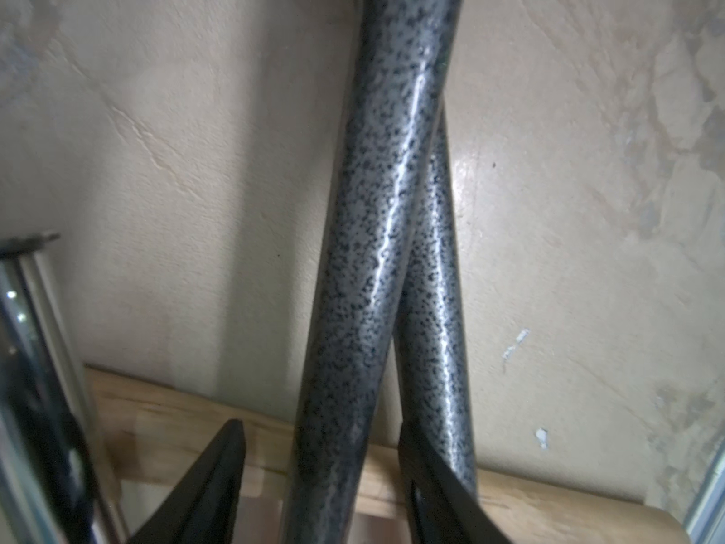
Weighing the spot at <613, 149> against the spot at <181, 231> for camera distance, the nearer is the spot at <181, 231>.
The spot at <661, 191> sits 15.4 centimetres from the camera.
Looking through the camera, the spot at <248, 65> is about 9.9 centimetres away.
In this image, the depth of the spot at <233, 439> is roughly 8.2 centimetres.
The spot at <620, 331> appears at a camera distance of 16.1 centimetres.
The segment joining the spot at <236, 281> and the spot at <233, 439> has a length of 5.1 centimetres.
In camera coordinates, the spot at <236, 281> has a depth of 11.0 centimetres.
